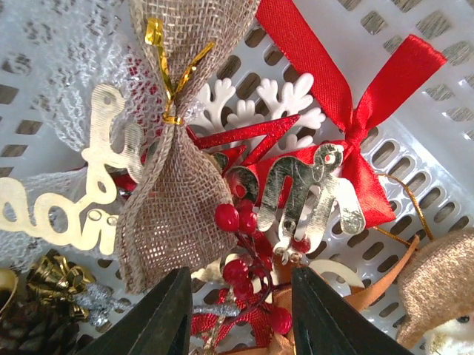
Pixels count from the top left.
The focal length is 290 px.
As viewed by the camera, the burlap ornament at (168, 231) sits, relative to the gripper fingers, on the left.
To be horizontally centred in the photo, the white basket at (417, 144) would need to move left.
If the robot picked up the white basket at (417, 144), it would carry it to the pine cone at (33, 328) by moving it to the left in the frame.
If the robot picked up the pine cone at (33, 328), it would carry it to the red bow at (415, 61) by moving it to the right in the frame.
